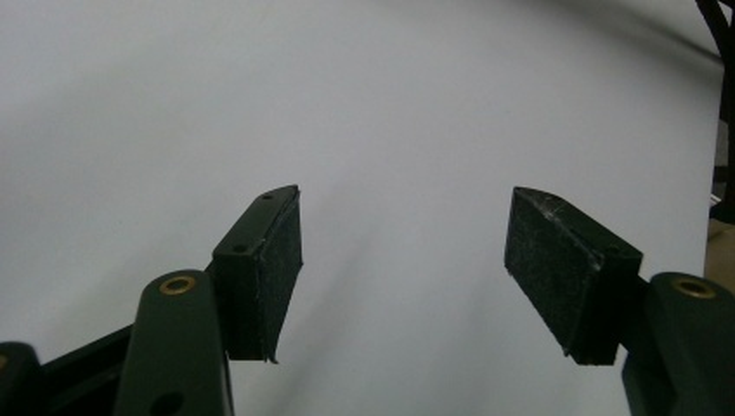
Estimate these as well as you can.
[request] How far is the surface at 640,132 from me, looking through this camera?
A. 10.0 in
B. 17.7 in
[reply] A.
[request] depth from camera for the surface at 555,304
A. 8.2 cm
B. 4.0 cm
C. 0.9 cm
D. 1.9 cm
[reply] A.
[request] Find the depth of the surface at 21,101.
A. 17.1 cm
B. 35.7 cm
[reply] A.
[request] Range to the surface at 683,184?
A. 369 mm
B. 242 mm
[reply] B.
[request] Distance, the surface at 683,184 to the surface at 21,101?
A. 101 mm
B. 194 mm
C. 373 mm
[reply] C.
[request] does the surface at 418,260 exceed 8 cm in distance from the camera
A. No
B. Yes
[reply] B.
